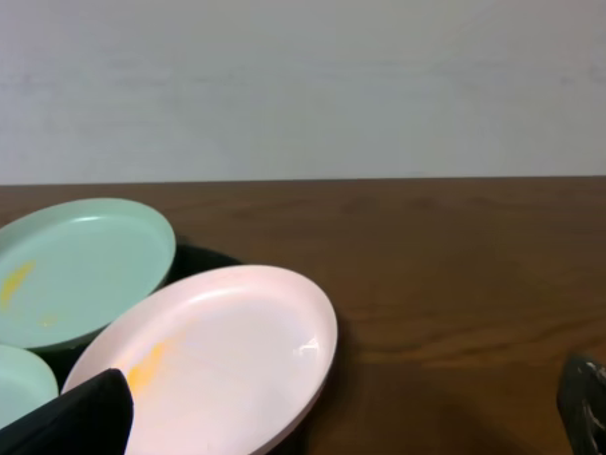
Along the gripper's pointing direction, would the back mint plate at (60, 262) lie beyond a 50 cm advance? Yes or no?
no
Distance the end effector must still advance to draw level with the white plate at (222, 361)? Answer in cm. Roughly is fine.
17 cm from the fingertips.
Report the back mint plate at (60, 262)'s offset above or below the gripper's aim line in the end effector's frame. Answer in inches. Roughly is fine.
It's 5 in down in the gripper's frame.
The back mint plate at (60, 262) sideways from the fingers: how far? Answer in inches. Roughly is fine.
10 in left, approximately.
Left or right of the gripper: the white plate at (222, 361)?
That's left.
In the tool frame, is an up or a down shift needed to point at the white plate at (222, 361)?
Move the gripper down.
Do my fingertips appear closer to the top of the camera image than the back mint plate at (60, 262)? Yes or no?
No.
